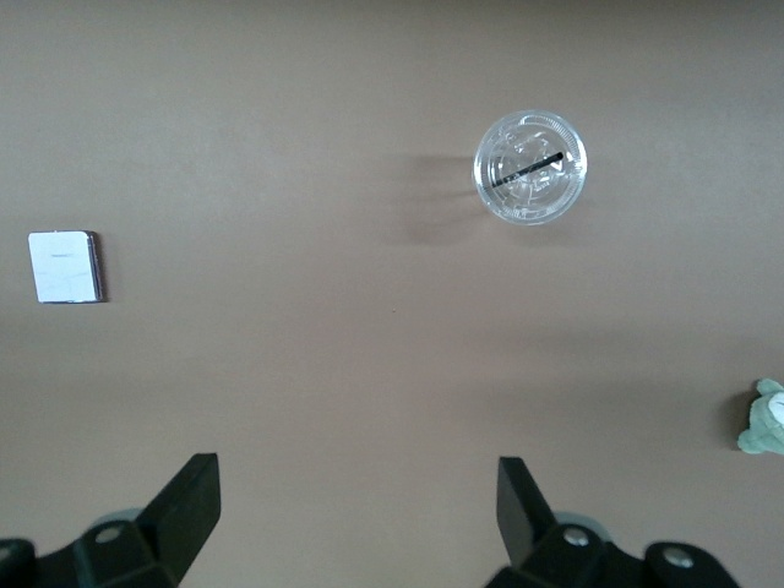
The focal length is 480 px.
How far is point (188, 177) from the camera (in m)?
0.559
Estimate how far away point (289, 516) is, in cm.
62.4
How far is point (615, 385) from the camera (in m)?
0.587
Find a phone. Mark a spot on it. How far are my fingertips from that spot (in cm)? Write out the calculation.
Where the fingertips would meet: pixel (363, 468), depth ~ 16.4 cm
Phone: pixel (64, 267), depth ~ 56.1 cm
Ahead = object depth - fingertip depth = 56.1 - 16.4 = 39.7 cm
Right of the fingertips ~ -38.4 cm
Down from the fingertips ~ -9.3 cm
Distance = sqrt(ahead**2 + right**2 + down**2) = sqrt(39.7**2 + (-38.4)**2 + (-9.3)**2) = 56.0 cm
